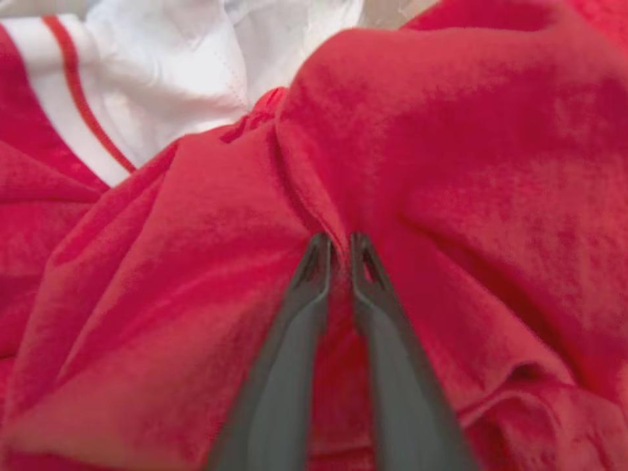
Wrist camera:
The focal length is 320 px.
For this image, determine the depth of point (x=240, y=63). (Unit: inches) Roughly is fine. That's 5 in.
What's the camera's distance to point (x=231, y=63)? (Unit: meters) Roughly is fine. It's roughly 0.12 m from the lens.
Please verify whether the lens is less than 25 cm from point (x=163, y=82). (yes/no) Yes.
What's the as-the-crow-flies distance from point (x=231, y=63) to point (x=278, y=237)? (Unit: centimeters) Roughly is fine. ~7 cm
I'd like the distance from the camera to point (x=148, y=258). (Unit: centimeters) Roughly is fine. It's about 9 cm away.
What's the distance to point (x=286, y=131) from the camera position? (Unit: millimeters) It's 97 mm away.
